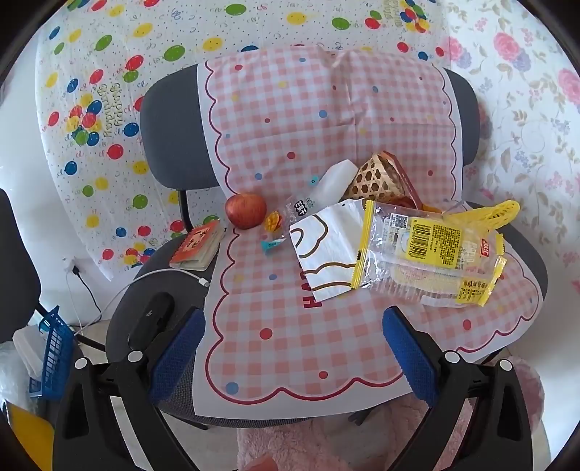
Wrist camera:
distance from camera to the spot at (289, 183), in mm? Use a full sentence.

The estimated depth of the spot at (289, 183) from the camera is 437 mm.

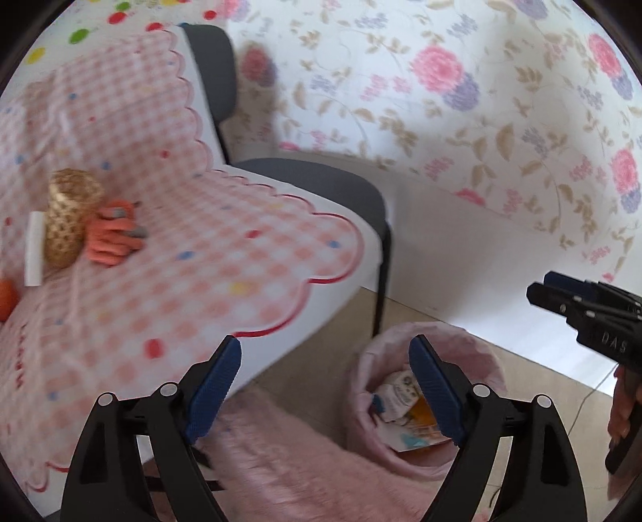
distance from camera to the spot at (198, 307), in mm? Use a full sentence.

The estimated depth of the spot at (198, 307) from the camera is 174 mm.

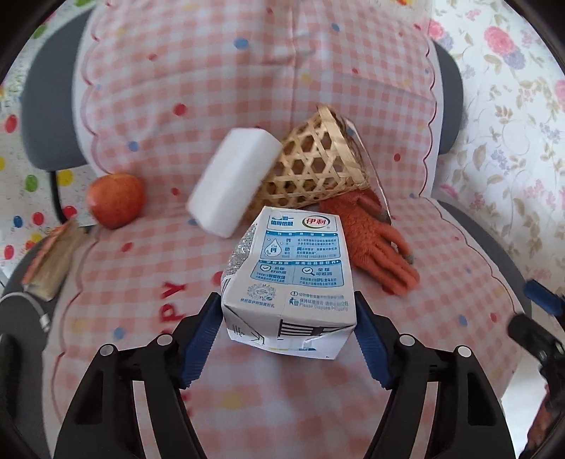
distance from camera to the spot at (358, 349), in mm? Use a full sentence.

The estimated depth of the spot at (358, 349) from the camera is 135 mm.

